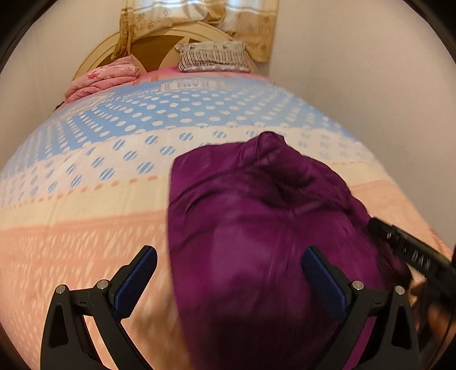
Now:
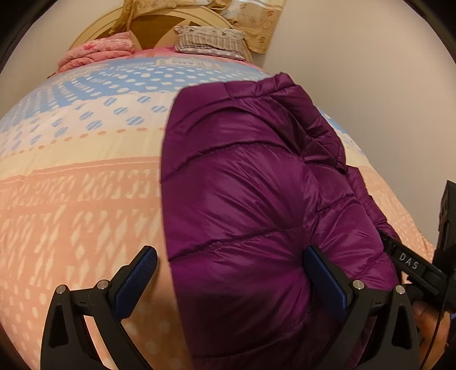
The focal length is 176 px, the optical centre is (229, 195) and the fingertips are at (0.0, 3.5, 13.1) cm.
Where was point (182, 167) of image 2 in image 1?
[183, 246]
